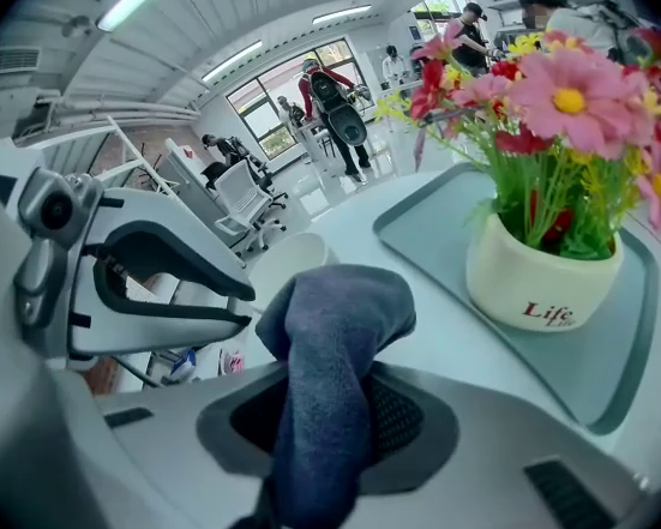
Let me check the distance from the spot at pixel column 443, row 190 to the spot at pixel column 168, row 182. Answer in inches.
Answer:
93.1 inches
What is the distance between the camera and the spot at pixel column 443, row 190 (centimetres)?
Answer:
25.2 centimetres
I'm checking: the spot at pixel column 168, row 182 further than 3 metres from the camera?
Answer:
no
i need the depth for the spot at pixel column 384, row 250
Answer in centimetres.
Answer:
23.0 centimetres
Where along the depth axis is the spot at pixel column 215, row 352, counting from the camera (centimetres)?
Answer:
95.3 centimetres
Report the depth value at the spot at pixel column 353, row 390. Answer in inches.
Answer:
2.5 inches
